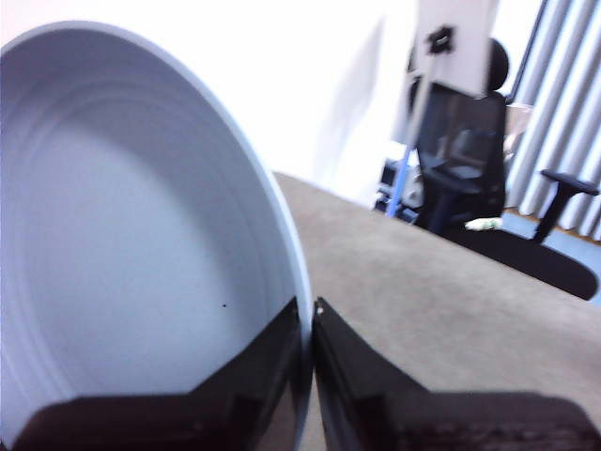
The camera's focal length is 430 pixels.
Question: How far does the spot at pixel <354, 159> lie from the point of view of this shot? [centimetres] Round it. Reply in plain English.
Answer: Looking through the camera, the spot at pixel <354, 159> is about 135 centimetres away.

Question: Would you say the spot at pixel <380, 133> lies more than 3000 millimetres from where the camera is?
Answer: no

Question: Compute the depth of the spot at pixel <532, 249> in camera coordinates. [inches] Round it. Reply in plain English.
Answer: The z-distance from the camera to the spot at pixel <532, 249> is 61 inches.

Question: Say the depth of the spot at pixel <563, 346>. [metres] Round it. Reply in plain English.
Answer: The camera is separated from the spot at pixel <563, 346> by 0.57 metres.

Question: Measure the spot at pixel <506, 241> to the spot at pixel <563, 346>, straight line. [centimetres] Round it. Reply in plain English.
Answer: Measured point to point, the spot at pixel <506, 241> and the spot at pixel <563, 346> are 108 centimetres apart.

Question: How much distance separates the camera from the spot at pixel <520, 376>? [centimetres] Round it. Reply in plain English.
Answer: From the viewpoint of this photo, the spot at pixel <520, 376> is 50 centimetres away.

